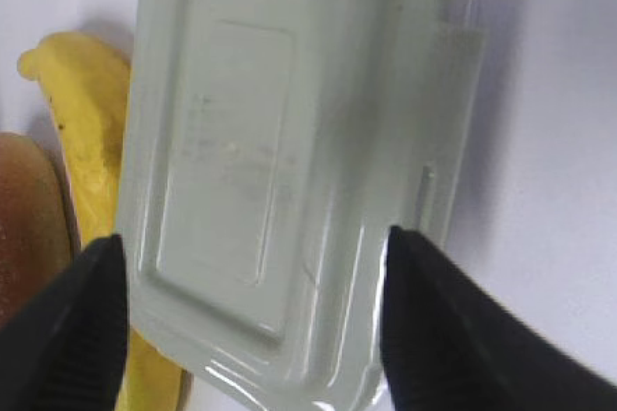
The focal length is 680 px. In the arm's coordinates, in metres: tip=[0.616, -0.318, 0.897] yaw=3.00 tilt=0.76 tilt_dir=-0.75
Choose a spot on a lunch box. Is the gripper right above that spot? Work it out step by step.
Lunch box: at (284, 134)
Going straight down, the gripper lands at: (468, 212)
Offset right in the image ≈ -0.027 m
Offset up in the image ≈ 0.024 m
Image right, in the arm's axes = (cos(yaw), sin(yaw)) = (cos(3.00), sin(3.00)) = (-0.990, 0.141)
Image up, in the arm's axes = (-sin(yaw), cos(yaw)) = (-0.141, -0.990)
Move = offset right * image right + offset up * image up = -0.027 * (-0.990, 0.141) + 0.024 * (-0.141, -0.990) = (0.023, -0.028) m
New position = tip + move = (0.616, -0.318) + (0.023, -0.028) = (0.639, -0.346) m
Distance to move = sqrt(0.023^2 + (-0.028)^2) = 0.036 m
Lined up (within 0.02 m)? 0.036 >= 0.02, so no
